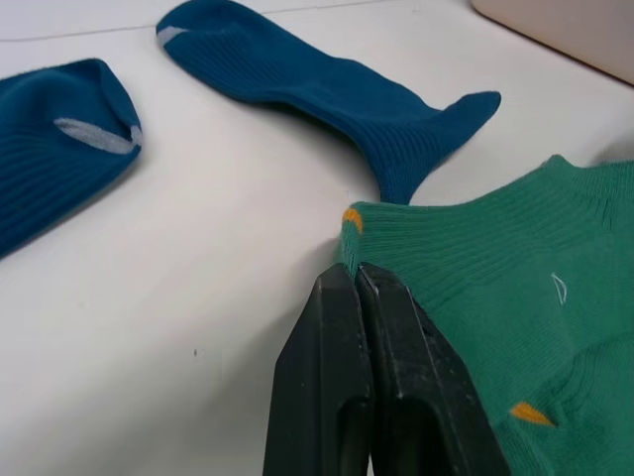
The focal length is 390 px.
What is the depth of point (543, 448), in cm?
11.1
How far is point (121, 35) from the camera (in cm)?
21.7
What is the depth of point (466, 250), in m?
0.144
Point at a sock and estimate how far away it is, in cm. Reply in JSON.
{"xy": [219, 40], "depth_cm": 21.7}
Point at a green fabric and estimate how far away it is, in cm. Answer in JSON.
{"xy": [520, 272], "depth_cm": 14.3}
